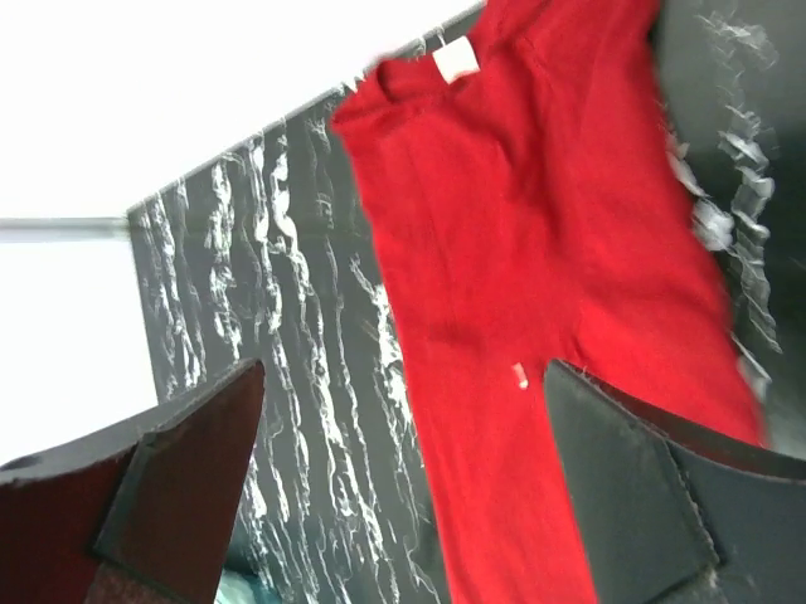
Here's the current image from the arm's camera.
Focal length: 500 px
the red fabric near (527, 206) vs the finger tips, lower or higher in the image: higher
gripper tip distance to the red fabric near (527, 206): 21.3 centimetres
